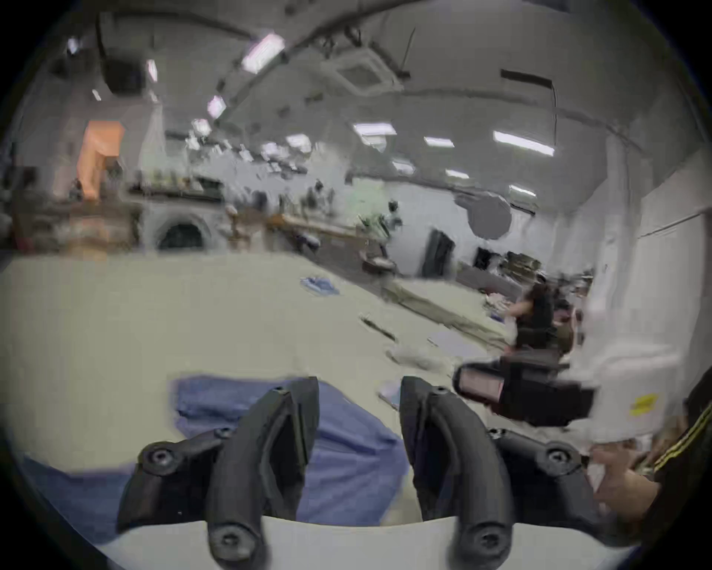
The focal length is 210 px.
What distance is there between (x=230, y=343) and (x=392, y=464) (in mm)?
376

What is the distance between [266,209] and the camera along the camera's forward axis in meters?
2.001

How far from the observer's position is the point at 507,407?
12.9cm

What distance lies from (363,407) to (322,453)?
0.124 m

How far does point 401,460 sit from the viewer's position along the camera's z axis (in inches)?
9.38

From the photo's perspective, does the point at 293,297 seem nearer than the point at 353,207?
Yes

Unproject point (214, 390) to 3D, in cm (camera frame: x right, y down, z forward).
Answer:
(-21.8, 16.1, 25.3)

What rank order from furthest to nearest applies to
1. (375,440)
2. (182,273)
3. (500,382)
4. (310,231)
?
(310,231) > (182,273) > (375,440) > (500,382)

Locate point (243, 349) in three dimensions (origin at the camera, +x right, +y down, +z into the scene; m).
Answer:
(-0.231, 0.130, 0.381)

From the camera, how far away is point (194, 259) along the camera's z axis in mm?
743

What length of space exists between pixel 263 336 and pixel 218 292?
25.5cm

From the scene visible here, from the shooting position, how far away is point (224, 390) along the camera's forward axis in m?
0.262

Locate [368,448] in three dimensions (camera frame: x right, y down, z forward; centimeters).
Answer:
(1.7, 23.5, 24.8)

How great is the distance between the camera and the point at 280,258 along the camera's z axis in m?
1.138

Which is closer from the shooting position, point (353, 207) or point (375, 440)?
point (375, 440)

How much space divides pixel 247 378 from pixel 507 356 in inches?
14.84

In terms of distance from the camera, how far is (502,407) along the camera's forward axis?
0.132 metres

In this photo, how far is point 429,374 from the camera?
0.466 m

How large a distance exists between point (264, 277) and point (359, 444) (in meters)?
0.711

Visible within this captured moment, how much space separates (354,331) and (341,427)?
327mm

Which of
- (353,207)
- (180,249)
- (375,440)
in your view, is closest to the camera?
(375,440)

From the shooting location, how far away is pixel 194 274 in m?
0.612

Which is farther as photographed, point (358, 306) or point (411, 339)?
point (358, 306)
